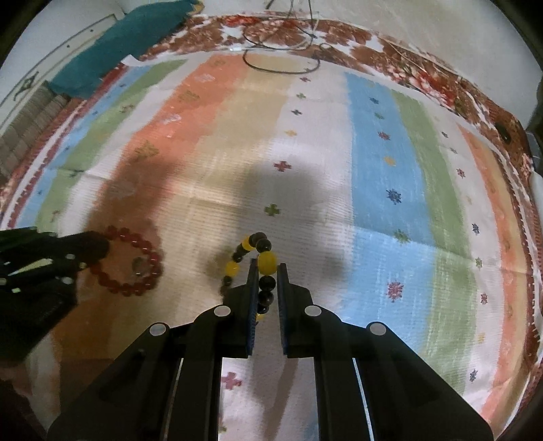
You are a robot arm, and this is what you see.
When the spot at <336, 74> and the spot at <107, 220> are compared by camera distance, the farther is the spot at <336, 74>.
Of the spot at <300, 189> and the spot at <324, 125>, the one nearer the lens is the spot at <300, 189>.
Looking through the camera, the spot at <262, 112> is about 27.7 cm away.
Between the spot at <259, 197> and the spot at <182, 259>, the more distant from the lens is the spot at <259, 197>.
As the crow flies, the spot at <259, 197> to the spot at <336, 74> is 35.9 cm.
